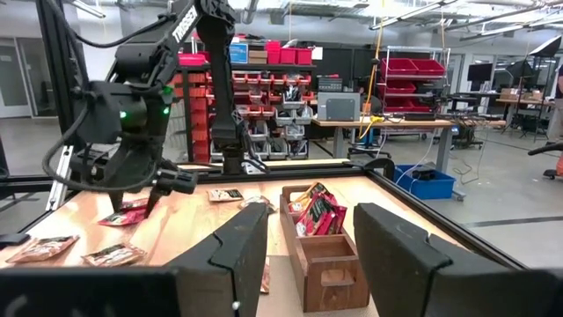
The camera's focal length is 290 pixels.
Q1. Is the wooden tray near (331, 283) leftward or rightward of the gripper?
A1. right

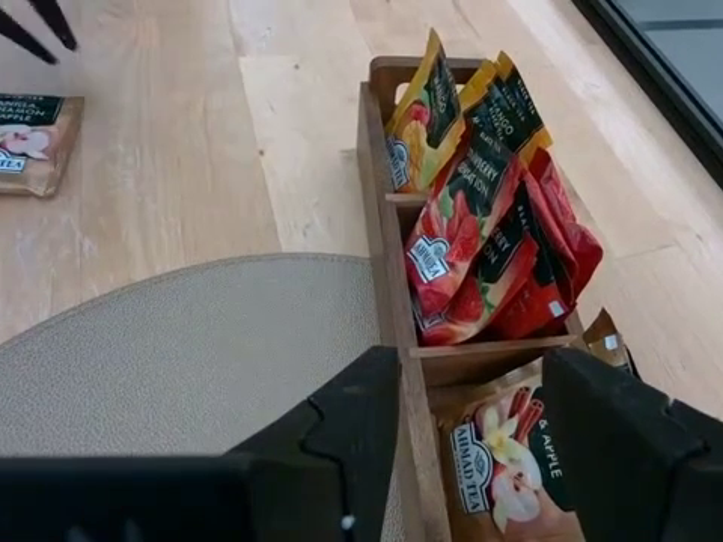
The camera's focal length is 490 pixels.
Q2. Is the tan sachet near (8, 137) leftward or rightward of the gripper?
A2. left

